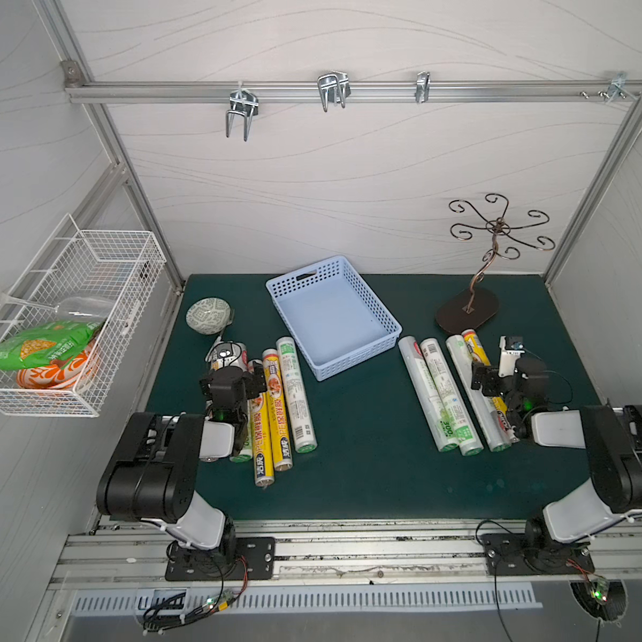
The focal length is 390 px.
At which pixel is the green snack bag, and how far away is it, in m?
(51, 343), 0.554 m
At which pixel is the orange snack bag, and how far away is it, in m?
(60, 374), 0.635 m
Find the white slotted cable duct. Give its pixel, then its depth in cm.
(110, 604), 70.0 cm
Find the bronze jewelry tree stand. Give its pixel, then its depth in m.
(470, 307), 1.134 m
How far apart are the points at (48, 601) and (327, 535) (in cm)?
51.3
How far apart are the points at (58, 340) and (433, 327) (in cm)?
87.9
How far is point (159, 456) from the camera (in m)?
0.520
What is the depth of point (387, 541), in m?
0.777
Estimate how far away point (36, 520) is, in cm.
69.2
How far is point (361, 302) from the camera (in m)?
1.158
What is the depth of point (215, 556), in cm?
63.1
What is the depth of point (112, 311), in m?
0.638
